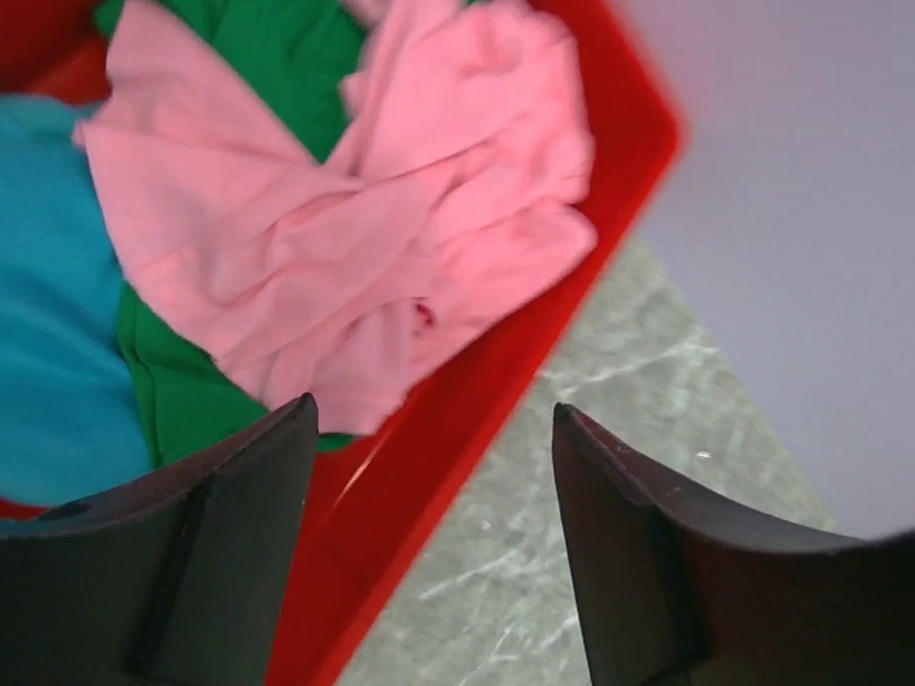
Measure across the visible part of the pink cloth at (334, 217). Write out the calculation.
Actual span ≈ 25.9 cm
Opposite edges: (105, 217), (582, 217)
Span in the image = 582 - 105 = 477 px
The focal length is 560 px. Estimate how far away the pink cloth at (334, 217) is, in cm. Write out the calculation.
Distance from the camera = focal length · actual span / span in the image = 560 · 25.9 / 477 = 30.4 cm
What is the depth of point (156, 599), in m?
0.071
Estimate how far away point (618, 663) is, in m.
0.088
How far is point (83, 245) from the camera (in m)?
0.233
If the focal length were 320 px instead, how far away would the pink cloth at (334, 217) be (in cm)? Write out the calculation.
Distance from the camera = focal length · actual span / span in the image = 320 · 25.9 / 477 = 17.4 cm
